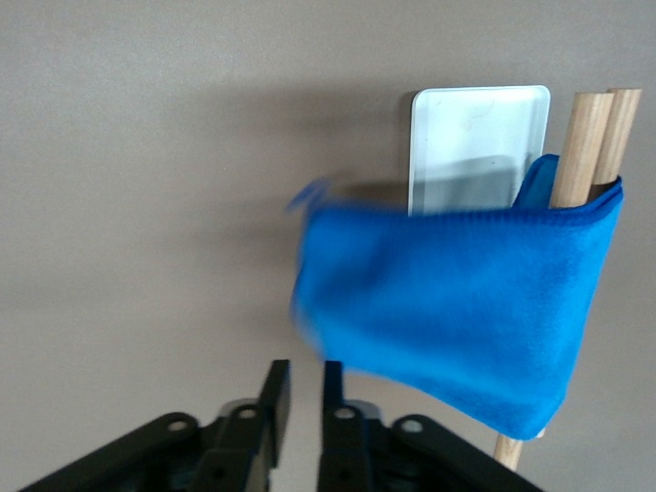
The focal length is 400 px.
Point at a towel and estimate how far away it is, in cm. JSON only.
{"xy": [461, 309], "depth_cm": 21.9}
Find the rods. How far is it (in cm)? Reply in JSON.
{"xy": [580, 134], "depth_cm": 17.7}
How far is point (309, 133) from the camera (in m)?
0.291
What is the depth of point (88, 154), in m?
0.272
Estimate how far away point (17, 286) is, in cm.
29.5
